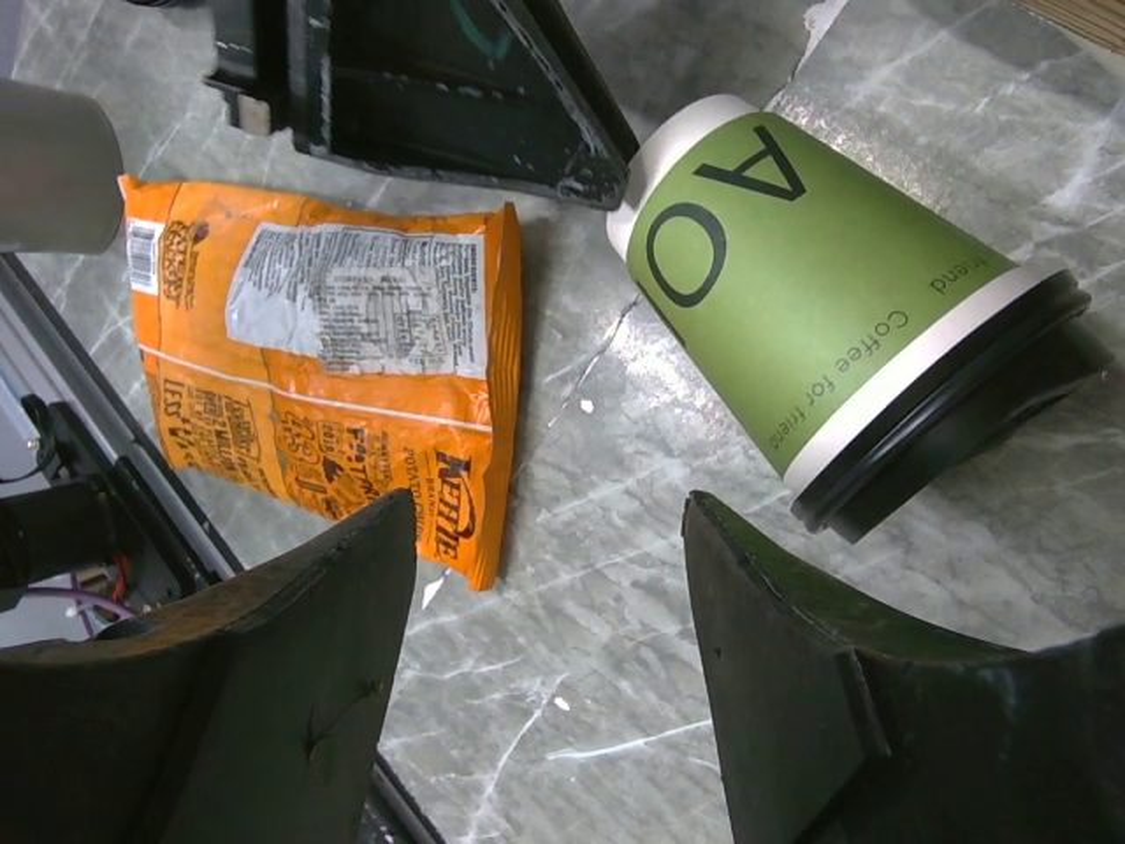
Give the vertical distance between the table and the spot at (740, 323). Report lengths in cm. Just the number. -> 7.8
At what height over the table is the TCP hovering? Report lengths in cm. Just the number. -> 12.9
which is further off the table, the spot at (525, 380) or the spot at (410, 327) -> spot at (410, 327)
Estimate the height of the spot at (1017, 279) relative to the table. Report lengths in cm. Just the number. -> 7.8
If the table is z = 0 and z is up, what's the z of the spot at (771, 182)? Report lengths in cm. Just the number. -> 6.7
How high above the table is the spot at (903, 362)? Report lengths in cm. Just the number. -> 9.0
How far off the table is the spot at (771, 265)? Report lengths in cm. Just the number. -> 7.8
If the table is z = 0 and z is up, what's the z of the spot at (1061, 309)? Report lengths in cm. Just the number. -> 7.9
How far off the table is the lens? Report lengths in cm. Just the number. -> 24.9
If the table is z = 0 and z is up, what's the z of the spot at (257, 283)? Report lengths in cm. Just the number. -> 3.5
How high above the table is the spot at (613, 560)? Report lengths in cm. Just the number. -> 0.0
